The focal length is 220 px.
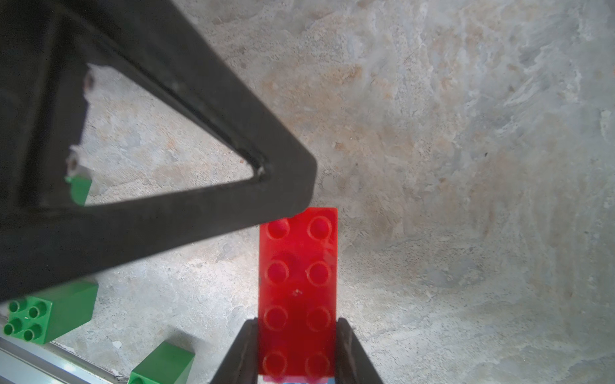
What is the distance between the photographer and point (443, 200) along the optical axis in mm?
203

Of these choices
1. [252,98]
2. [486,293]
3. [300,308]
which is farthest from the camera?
[486,293]

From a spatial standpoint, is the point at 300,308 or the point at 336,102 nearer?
the point at 300,308

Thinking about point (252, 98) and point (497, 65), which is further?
point (497, 65)

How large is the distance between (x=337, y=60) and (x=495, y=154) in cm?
15.9

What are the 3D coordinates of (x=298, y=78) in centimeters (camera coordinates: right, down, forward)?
(-1.0, -9.6, 20.7)

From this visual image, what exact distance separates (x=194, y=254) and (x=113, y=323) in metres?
0.097

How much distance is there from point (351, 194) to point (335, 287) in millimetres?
123

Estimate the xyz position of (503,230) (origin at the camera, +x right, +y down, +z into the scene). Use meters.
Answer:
(0.168, 0.032, 0.202)

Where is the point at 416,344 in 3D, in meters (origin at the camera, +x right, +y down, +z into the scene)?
(0.093, 0.123, 0.194)

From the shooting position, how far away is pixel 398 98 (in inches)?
8.17

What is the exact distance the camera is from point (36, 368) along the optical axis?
0.187 meters

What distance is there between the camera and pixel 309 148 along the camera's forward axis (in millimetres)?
203

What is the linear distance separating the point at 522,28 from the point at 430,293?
0.761 feet

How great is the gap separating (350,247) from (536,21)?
247 millimetres

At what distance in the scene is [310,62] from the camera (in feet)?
0.683

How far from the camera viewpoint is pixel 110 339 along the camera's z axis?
0.191m

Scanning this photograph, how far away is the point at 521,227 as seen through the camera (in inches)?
7.96

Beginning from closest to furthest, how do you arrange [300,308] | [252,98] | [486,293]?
[252,98] → [300,308] → [486,293]

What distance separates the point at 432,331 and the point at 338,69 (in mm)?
230

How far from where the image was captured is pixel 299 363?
0.082 meters

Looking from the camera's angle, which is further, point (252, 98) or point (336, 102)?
point (336, 102)

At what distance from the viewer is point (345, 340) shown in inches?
3.09
